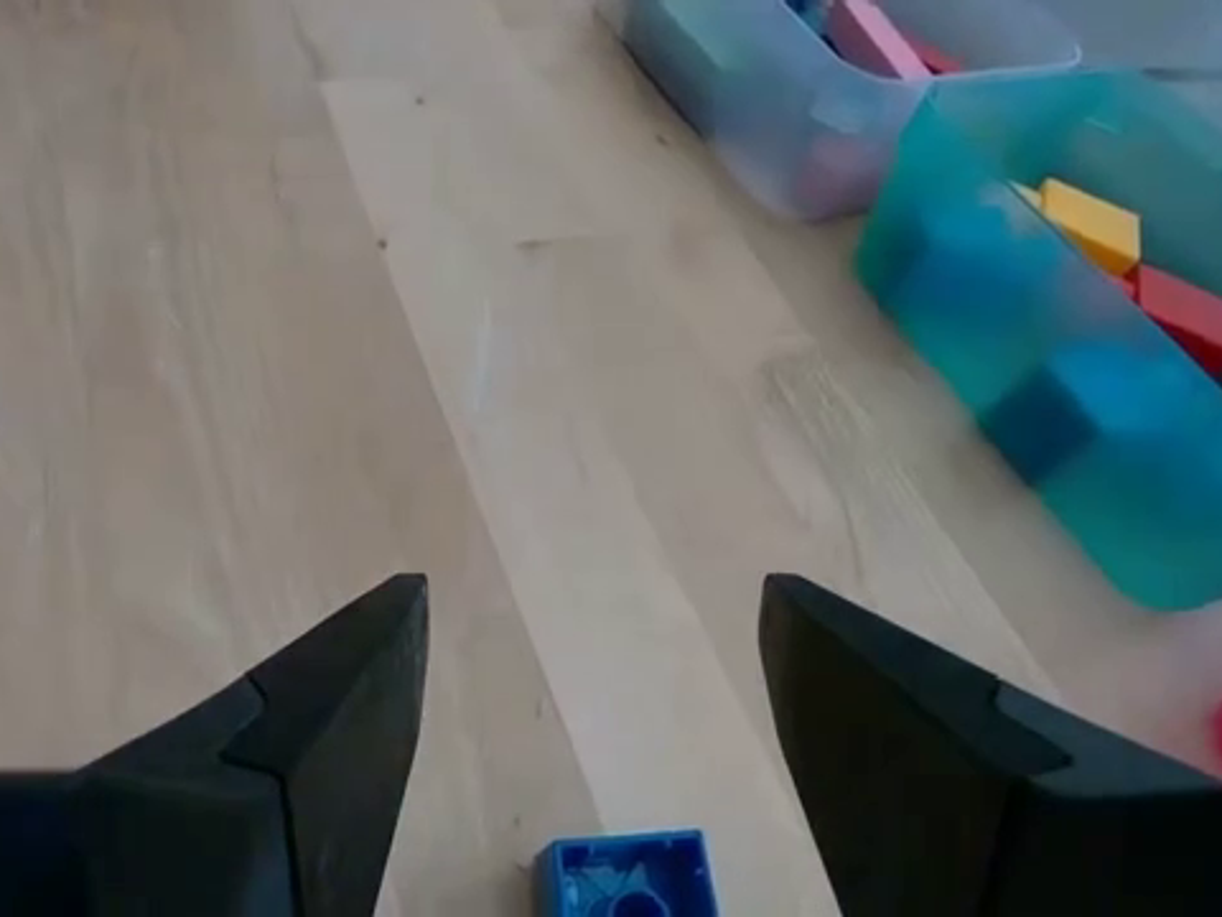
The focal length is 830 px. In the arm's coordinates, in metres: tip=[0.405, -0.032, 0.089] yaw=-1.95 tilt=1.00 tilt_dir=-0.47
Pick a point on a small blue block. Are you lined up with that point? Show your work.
Small blue block: pixel (632, 874)
Spot straight below the gripper: (505, 797)
Offset right in the image ≈ 0.024 m
Offset up in the image ≈ -0.017 m
Image right, in the arm's axes = (cos(yaw), sin(yaw)) = (cos(-1.95), sin(-1.95)) = (-0.370, -0.929)
Image up, in the arm's axes = (-sin(yaw), cos(yaw)) = (0.929, -0.370)
Move = offset right × image right + offset up × image up = 0.024 × (-0.370, -0.929) + (-0.017) × (0.929, -0.370) = (-0.025, -0.016) m
New position = tip + move = (0.405, -0.032) + (-0.025, -0.016) = (0.380, -0.048) m
Distance to move = √((-0.025)² + (-0.016)²) = 0.030 m
Lined up (within 0.02 m)? 0.030 ≥ 0.02, so no
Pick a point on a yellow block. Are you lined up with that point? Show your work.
Yellow block: pixel (1103, 227)
Spot straight below the gripper: (505, 797)
Offset right in the image ≈ 0.224 m
Offset up in the image ≈ 0.210 m
Image right, in the arm's axes = (cos(yaw), sin(yaw)) = (cos(-1.95), sin(-1.95)) = (-0.370, -0.929)
Image up, in the arm's axes = (-sin(yaw), cos(yaw)) = (0.929, -0.370)
Move = offset right × image right + offset up × image up = 0.224 × (-0.370, -0.929) + 0.210 × (0.929, -0.370) = (0.112, -0.286) m
New position = tip + move = (0.405, -0.032) + (0.112, -0.286) = (0.517, -0.318) m
Distance to move = √(0.112² + (-0.286)²) = 0.307 m
Lined up (within 0.02 m)? 0.307 ≥ 0.02, so no
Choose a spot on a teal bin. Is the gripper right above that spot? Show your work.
Teal bin: pixel (1169, 485)
Spot straight below the gripper: (505, 797)
Offset right in the image ≈ 0.185 m
Offset up in the image ≈ 0.084 m
Image right, in the arm's axes = (cos(yaw), sin(yaw)) = (cos(-1.95), sin(-1.95)) = (-0.370, -0.929)
Image up, in the arm's axes = (-sin(yaw), cos(yaw)) = (0.929, -0.370)
Move = offset right × image right + offset up × image up = 0.185 × (-0.370, -0.929) + 0.084 × (0.929, -0.370) = (0.010, -0.203) m
New position = tip + move = (0.405, -0.032) + (0.010, -0.203) = (0.415, -0.235) m
Distance to move = √(0.010² + (-0.203)²) = 0.203 m
Lined up (within 0.02 m)? 0.203 ≥ 0.02, so no
